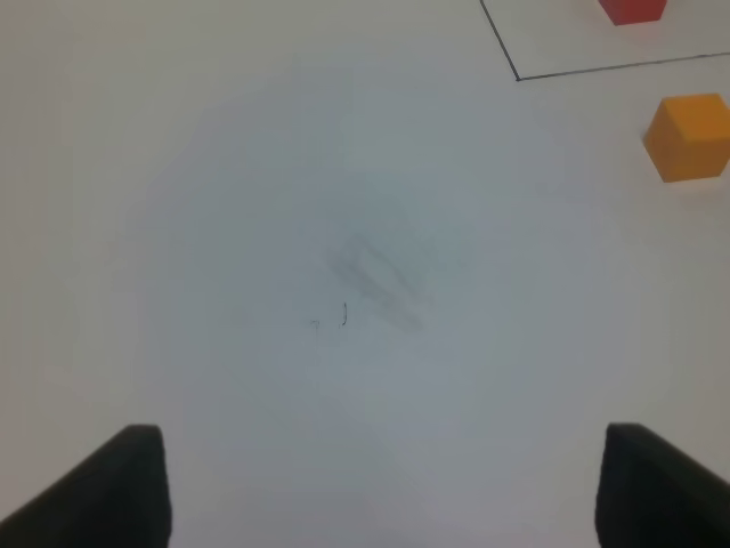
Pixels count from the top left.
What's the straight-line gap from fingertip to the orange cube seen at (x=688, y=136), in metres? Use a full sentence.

The orange cube seen at (x=688, y=136) is located 0.394 metres from the end effector's fingertips.

